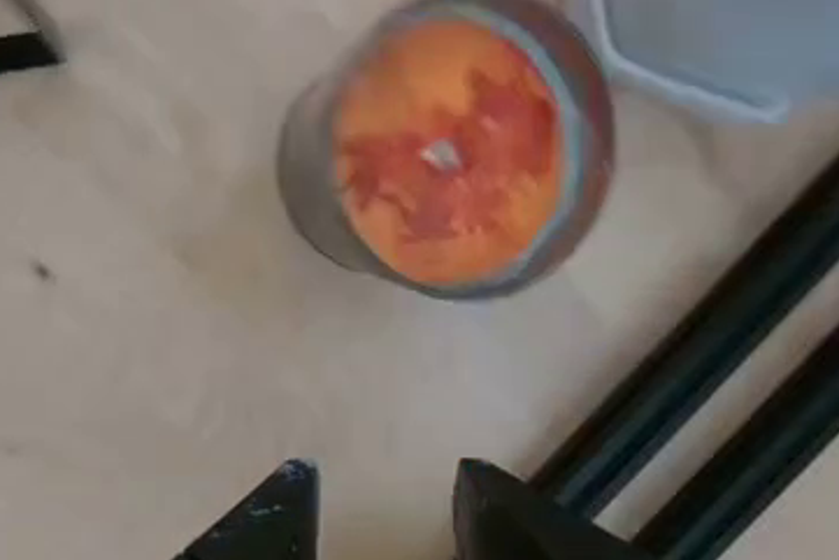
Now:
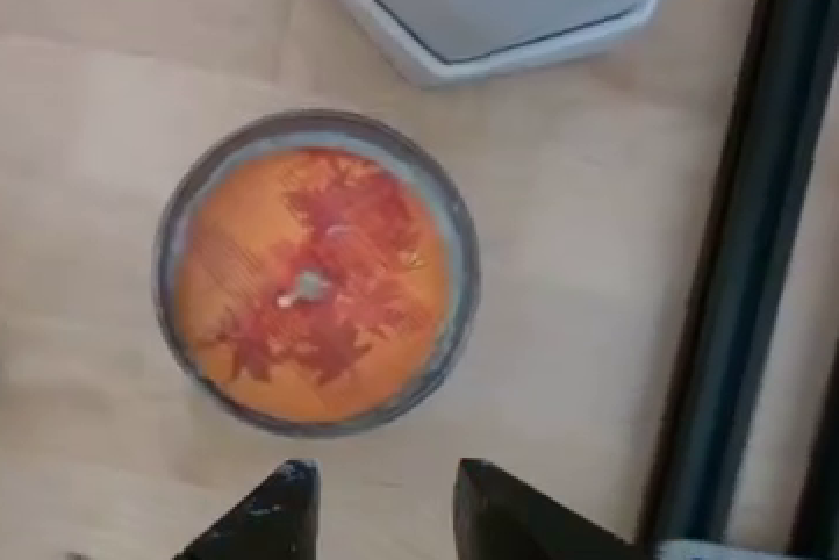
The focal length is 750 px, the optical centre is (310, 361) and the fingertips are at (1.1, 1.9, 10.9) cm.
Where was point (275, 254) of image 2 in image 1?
[432, 111]
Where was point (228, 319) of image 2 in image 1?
[363, 140]
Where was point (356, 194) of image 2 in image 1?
[521, 106]
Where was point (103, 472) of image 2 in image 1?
[110, 208]
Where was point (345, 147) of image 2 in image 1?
[538, 62]
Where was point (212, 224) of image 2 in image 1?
[398, 53]
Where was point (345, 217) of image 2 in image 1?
[502, 119]
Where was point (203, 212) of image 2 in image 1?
[401, 38]
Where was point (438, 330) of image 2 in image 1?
[515, 256]
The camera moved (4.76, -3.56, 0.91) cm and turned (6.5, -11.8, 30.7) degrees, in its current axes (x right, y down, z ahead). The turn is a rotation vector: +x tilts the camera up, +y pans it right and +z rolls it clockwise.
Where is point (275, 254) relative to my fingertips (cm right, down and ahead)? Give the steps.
Same point in image 1: (432, 111)
Lens distortion: small
Corrected for the turn = (432, 111) rotated by (-6.5, 11.8, -30.7) degrees = (457, 124)
Parallax in x = 457 - 275 = 182 px
Pixels from centre = 457 - 310 = 147 px
Depth = (focal length * move right - pixels from centre * move ahead) / parallax = (750 * 4.76 - 147 * 0.91) / 182 = (3570 - 133.77) / 182 = 3436.23 / 182 = 18.9 cm
Right of the camera = (x - centre x) * depth / focal length = (275 - 310) * 18.9 / 750 = -0.9 cm
Down from the camera = (y - centre y) * depth / focal length = (254 - 361) * 18.9 / 750 = -2.7 cm
Offset = (right, down, depth) - fingertips = (-0.9, -2.7, 18.9) - (1.1, 1.9, 10.9) = (-2.0, -4.6, 8.0) cm
If I closed now, would that point be between the fingertips? no
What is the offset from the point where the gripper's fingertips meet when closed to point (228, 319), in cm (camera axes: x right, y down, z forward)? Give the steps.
Same point in image 1: (363, 140)
Lens distortion: small
Corrected for the turn = (363, 140) rotated by (-6.5, 11.8, -30.7) degrees = (412, 186)
Parallax in x = 412 - 228 = 184 px
Pixels from centre = 412 - 310 = 102 px
Depth = (focal length * move right - pixels from centre * move ahead) / parallax = (750 * 4.76 - 102 * 0.91) / 184 = (3570 - 92.82) / 184 = 3477.18 / 184 = 18.9 cm
Right of the camera = (x - centre x) * depth / focal length = (228 - 310) * 18.9 / 750 = -2.1 cm
Down from the camera = (y - centre y) * depth / focal length = (319 - 361) * 18.9 / 750 = -1.1 cm
Offset = (right, down, depth) - fingertips = (-2.1, -1.1, 18.9) - (1.1, 1.9, 10.9) = (-3.2, -3.0, 8.0) cm
If I closed now, would that point be between the fingertips? no
